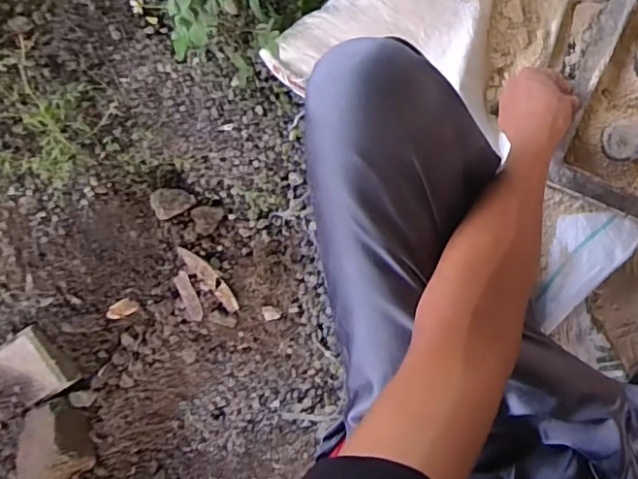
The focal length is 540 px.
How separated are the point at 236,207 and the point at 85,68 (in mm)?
277

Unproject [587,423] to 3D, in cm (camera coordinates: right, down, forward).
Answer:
(19.5, 13.4, 37.1)

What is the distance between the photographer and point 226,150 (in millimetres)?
790

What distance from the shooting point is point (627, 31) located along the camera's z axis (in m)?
0.547

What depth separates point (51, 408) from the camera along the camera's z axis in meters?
0.869

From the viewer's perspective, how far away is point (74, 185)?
825 mm

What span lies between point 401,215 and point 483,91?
40.2cm

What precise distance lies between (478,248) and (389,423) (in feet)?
0.428

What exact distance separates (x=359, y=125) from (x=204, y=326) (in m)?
0.566

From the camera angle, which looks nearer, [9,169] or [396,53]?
[396,53]

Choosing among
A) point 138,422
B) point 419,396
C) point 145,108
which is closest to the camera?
point 419,396

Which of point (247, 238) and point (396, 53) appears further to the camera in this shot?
point (247, 238)

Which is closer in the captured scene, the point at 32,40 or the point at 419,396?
the point at 419,396

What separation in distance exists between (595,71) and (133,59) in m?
0.614

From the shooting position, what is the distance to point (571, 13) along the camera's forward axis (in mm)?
643

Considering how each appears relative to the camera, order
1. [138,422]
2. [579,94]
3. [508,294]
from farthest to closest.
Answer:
[138,422] > [579,94] > [508,294]

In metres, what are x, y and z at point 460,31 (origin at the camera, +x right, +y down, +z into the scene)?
(0.178, -0.261, 0.654)

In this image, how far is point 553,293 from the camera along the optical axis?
0.664 meters

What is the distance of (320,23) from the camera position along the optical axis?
676mm

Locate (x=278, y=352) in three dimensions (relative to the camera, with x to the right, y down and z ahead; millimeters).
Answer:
(-52, 163, 813)

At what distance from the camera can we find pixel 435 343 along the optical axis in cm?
30.2

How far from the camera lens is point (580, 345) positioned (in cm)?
66.4

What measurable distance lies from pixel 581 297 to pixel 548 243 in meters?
0.079
